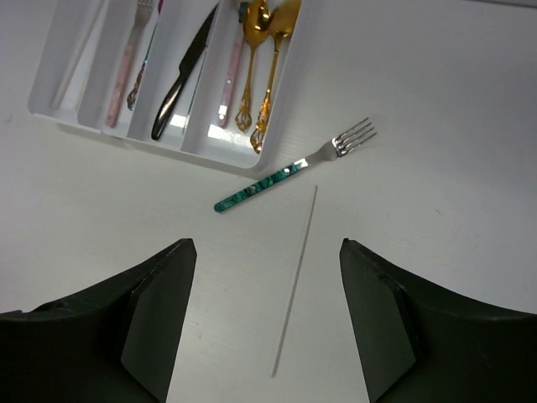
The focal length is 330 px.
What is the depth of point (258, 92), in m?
0.418
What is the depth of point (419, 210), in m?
0.369
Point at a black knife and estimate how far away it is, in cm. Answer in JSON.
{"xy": [187, 65], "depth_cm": 43.8}
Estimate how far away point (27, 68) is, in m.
0.514
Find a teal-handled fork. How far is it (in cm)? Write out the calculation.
Location: (362, 132)
Edge pixels: (223, 212), (373, 127)
Size in pixels = √((373 − 223)² + (212 − 127)²) = 172 px
Physical size ≈ 20.9 cm
Depth = focal length × physical size / size in pixels = 330 × 20.9 / 172 = 40.1 cm
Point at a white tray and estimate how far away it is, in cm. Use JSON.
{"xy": [193, 138], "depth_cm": 42.6}
